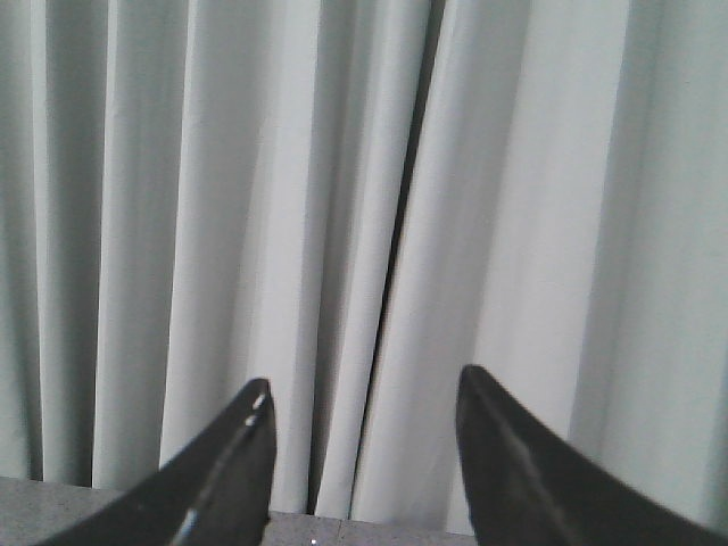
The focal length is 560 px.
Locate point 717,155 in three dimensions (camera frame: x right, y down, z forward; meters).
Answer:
(0.384, -0.113, 0.609)

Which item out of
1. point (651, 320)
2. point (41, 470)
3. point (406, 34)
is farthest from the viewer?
point (41, 470)

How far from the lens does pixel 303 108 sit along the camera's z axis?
0.623 metres

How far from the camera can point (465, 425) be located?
0.104 meters

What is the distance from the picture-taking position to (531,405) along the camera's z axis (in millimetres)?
663

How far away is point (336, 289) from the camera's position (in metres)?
0.682

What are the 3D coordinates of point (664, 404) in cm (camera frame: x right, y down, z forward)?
(35.5, 16.8, 66.0)

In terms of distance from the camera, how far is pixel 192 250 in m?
0.653

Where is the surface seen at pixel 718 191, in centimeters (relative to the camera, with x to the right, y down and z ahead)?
(38.8, -7.4, 61.3)

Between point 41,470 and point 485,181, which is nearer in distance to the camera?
point 485,181

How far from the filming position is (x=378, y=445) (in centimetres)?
66.2

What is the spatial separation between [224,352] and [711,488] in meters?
0.595

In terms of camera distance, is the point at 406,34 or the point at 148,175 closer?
the point at 406,34

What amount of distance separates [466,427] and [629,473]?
69.6 centimetres

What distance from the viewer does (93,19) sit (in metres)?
0.665

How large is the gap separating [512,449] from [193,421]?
0.673 metres

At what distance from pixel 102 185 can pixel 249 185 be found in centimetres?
16.8

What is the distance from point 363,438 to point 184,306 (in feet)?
0.868

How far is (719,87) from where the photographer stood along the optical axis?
0.600 metres

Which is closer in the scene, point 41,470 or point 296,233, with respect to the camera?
point 296,233

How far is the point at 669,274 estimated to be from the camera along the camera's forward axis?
648mm

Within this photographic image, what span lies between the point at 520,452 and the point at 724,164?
2.147 feet

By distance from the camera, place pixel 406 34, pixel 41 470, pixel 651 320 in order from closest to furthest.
pixel 406 34, pixel 651 320, pixel 41 470
